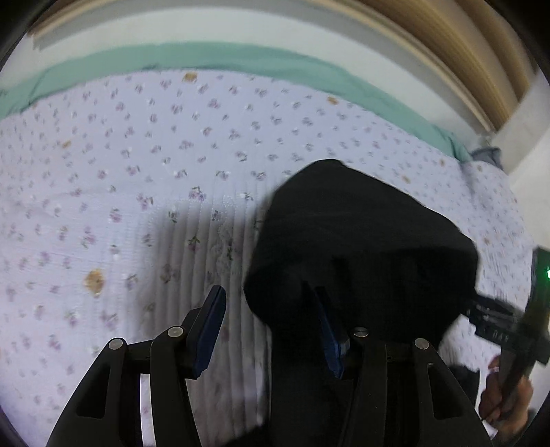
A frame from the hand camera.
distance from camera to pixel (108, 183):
0.157 metres
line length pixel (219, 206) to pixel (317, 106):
0.232 metres
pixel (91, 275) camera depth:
0.128 metres
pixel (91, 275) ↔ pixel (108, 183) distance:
0.089 metres
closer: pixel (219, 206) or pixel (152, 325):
pixel (152, 325)
